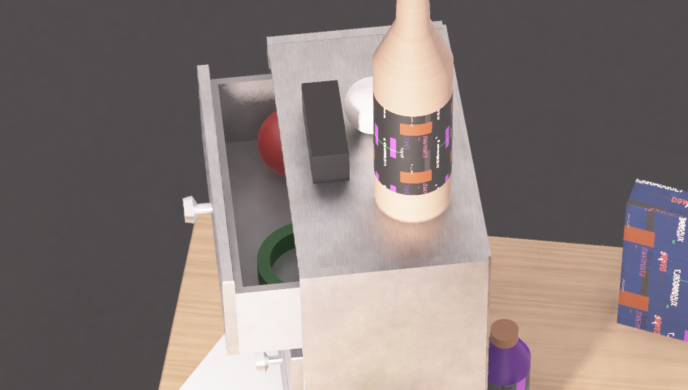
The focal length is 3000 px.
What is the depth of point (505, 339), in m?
3.139
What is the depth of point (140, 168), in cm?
444.6
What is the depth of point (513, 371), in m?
3.160
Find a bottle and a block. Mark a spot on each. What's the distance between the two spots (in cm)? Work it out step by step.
Bottle: pixel (507, 357), depth ≈ 315.4 cm
Block: pixel (325, 132), depth ≈ 294.8 cm
Offset across the image ≈ 30.1 cm
Depth offset = 315.4 - 294.8 = 20.6 cm
Total distance = sqrt(offset across the image^2 + depth offset^2) = sqrt(30.1^2 + 20.6^2) = 36.5 cm
